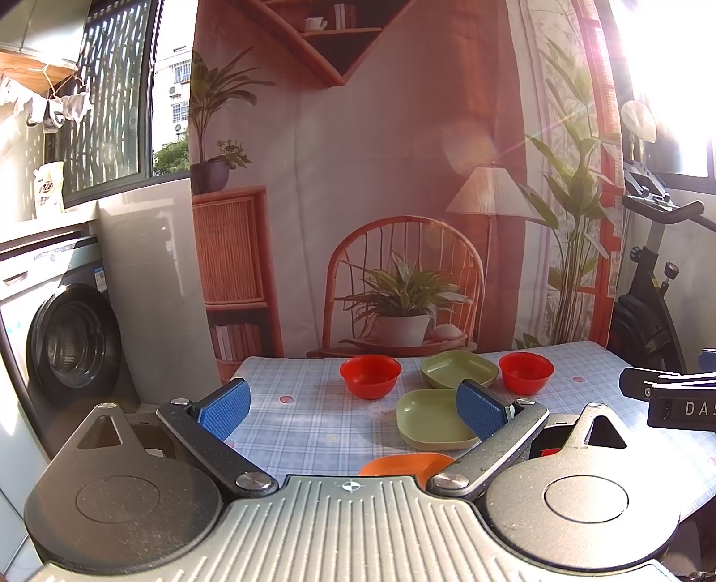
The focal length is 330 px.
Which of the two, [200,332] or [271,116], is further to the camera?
[200,332]

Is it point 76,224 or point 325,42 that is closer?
point 325,42

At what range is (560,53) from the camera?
617 mm

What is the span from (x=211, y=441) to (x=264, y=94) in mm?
838

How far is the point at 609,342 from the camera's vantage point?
37.64 inches

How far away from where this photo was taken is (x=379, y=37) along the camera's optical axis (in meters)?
0.636

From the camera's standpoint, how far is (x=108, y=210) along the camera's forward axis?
1.126 m

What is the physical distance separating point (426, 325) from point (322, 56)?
0.749 meters

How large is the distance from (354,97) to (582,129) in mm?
653

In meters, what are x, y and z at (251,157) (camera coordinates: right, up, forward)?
(-0.242, 0.351, 0.734)

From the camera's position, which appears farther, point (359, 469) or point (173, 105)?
point (173, 105)

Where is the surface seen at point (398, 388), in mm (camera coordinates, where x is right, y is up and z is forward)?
(96, -173, 653)

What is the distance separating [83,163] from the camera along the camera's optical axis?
1.288m

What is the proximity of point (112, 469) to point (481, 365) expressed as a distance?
0.713 m

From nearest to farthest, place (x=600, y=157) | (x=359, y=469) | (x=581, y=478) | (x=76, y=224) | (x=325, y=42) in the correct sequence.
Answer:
(x=581, y=478), (x=359, y=469), (x=325, y=42), (x=600, y=157), (x=76, y=224)

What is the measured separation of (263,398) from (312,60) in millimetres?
787

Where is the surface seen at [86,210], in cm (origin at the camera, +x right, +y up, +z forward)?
(-115.1, 39.7, 107.4)

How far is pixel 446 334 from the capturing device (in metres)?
0.885

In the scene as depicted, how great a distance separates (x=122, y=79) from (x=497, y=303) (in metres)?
2.011

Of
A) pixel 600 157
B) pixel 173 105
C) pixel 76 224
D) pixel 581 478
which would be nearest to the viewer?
pixel 581 478

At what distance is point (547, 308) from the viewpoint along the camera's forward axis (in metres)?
0.861

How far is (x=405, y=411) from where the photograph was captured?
552mm

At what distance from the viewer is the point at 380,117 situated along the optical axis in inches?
27.85
